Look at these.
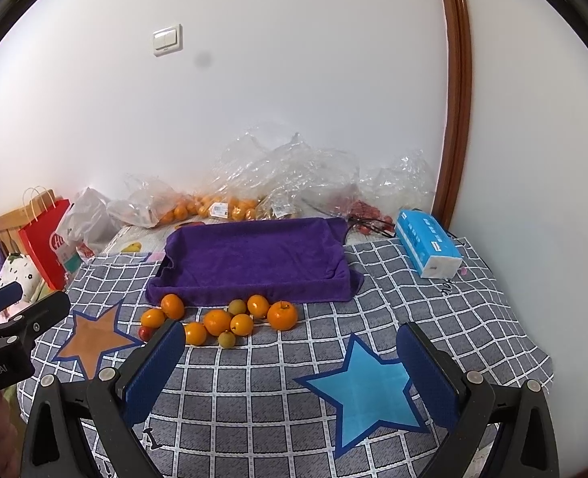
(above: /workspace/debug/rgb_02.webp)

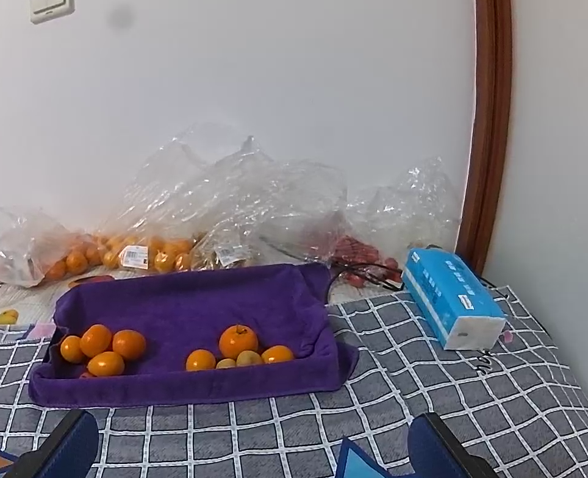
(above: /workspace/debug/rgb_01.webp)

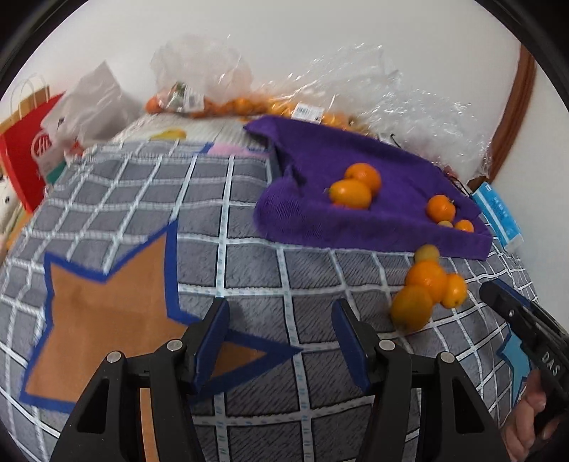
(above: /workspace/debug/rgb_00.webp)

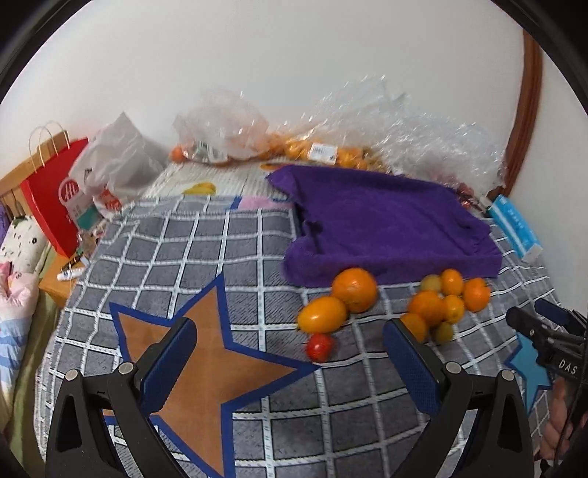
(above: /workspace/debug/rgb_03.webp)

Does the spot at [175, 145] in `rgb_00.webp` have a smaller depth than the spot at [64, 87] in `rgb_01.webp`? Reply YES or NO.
YES
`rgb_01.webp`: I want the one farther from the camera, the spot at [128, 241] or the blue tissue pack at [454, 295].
The spot at [128, 241]
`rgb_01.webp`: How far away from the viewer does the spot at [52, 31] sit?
Roughly 50 cm
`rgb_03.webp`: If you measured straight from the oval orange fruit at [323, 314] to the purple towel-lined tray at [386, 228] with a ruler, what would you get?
Roughly 18 cm
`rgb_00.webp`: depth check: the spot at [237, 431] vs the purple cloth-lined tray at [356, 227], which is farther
The purple cloth-lined tray at [356, 227]
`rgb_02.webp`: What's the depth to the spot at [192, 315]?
Roughly 36 cm
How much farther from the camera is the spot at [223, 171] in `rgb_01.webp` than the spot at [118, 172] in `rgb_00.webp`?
44 cm
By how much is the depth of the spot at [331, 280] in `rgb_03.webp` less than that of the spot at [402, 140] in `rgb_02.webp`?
40 cm
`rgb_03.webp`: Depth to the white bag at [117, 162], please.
Roughly 35 cm
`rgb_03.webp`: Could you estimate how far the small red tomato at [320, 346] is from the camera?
Roughly 16 cm
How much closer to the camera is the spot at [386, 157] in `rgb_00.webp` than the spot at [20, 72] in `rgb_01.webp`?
19 cm
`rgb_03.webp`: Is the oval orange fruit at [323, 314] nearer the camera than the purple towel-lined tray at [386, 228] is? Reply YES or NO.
YES
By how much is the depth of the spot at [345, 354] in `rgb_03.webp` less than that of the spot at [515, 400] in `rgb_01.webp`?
17 cm
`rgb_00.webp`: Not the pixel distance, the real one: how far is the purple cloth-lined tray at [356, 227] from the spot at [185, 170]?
Roughly 17 cm
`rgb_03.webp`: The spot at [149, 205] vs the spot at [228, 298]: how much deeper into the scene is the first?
Roughly 9 cm
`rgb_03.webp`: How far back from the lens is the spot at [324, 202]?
Roughly 32 cm
